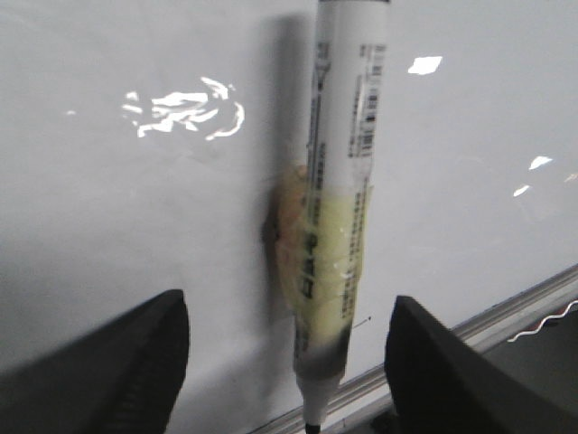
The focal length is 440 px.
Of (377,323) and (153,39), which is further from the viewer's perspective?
(377,323)

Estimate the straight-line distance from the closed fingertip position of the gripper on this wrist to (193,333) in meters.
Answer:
0.032

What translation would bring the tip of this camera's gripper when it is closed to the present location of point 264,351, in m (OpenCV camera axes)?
(-0.008, 0.017, 0.029)

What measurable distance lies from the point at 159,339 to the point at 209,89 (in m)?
0.056

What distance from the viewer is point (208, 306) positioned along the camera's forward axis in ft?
0.428

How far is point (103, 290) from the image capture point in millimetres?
113

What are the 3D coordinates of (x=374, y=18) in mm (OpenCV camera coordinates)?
(17, -36, 89)

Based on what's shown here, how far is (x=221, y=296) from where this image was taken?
13.1 cm

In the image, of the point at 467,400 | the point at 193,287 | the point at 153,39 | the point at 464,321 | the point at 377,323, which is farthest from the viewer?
the point at 464,321

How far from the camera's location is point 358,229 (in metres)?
0.110

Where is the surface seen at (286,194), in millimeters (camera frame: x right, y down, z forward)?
(-1, -1, 125)

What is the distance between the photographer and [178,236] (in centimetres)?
11.8

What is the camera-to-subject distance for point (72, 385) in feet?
0.234

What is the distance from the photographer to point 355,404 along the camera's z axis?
0.175 meters

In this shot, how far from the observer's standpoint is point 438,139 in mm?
157

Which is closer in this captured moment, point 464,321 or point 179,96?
point 179,96

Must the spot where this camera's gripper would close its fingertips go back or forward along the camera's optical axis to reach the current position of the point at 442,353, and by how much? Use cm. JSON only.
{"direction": "back", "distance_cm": 3.1}

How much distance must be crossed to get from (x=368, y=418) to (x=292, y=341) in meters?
0.056

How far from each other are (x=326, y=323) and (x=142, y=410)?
47mm

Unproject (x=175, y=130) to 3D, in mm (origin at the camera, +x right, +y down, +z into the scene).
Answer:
(-27, -16, 105)

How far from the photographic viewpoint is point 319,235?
0.103 metres

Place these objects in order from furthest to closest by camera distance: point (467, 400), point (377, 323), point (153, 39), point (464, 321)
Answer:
point (464, 321)
point (377, 323)
point (153, 39)
point (467, 400)

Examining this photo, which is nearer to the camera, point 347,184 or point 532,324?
point 347,184

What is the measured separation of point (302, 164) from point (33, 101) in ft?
0.217

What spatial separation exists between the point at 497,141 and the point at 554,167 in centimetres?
4.4

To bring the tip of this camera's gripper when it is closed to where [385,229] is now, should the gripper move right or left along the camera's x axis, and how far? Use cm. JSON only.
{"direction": "right", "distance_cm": 3.4}

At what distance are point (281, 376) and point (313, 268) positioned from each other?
6.4 cm
